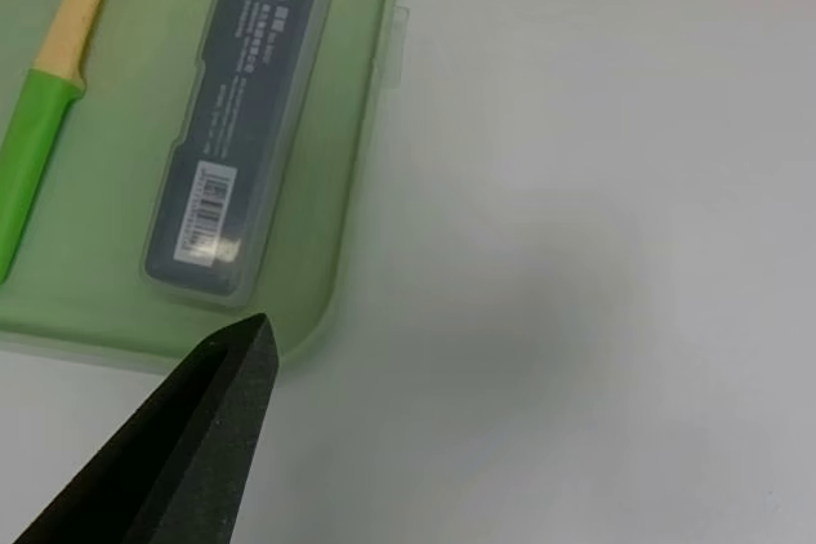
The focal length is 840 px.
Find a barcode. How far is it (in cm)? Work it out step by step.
Position in the image: (213, 175)
Endpoints: (193, 263), (216, 164)
Apparent size = sqrt((216 - 193)**2 + (263 - 164)**2) = 102 px
Real size ~ 3.4 cm
Depth = focal length * real size / apparent size = 840 * 3.4 / 102 = 28.0 cm
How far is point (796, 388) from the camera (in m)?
0.290
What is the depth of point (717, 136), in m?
0.299
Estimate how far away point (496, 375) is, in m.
0.288
